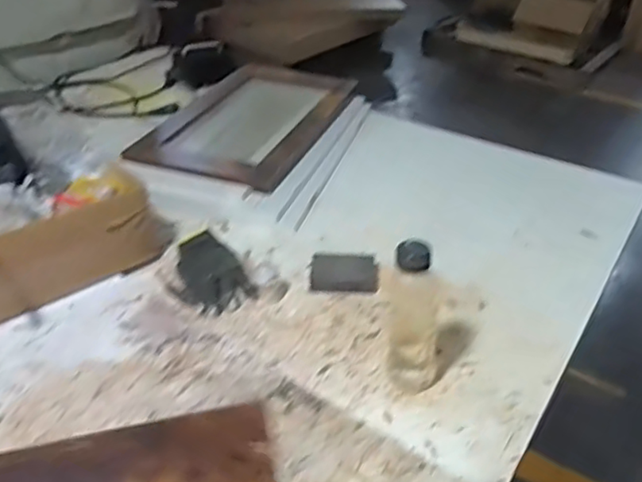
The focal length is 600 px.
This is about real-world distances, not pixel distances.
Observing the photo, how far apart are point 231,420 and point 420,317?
1.379 ft

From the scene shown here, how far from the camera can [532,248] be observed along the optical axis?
3.361ft

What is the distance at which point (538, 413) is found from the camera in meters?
0.71

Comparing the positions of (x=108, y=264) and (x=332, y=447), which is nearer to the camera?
(x=332, y=447)

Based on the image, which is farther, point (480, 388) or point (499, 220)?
point (499, 220)

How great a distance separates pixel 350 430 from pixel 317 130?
80.2 centimetres

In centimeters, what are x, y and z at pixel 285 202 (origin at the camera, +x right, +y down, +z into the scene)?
(-5.9, -6.7, 111.8)

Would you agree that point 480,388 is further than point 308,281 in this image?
No

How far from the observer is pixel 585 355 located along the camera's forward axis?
2.25 m

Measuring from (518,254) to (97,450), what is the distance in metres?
0.84

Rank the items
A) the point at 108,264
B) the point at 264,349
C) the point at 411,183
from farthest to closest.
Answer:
the point at 411,183, the point at 108,264, the point at 264,349

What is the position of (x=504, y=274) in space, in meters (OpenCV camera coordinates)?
(0.308, 0.058, 0.972)

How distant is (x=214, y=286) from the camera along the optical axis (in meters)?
0.92

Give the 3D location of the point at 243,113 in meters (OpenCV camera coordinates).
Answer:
(-0.168, -0.284, 1.402)

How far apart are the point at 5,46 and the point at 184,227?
2.721ft

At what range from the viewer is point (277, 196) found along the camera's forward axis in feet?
3.69

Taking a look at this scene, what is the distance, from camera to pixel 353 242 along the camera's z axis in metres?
1.06

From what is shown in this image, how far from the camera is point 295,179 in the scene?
3.870 feet

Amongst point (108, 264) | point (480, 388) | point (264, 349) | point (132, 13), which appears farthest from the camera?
point (132, 13)

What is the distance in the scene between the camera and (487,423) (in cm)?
70.0

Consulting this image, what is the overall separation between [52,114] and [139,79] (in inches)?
30.21

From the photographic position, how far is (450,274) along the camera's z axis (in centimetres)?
99.3

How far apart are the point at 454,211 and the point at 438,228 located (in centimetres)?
6.9
